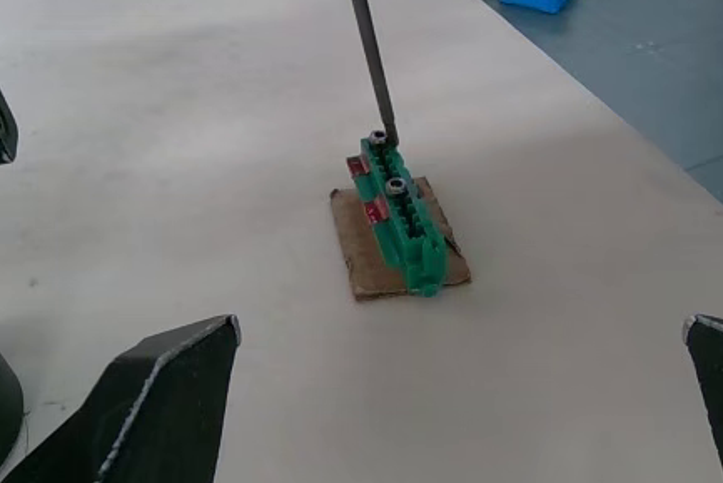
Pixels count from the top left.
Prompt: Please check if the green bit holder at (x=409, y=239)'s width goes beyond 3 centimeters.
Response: No.

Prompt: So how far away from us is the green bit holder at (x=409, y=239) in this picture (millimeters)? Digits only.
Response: 146

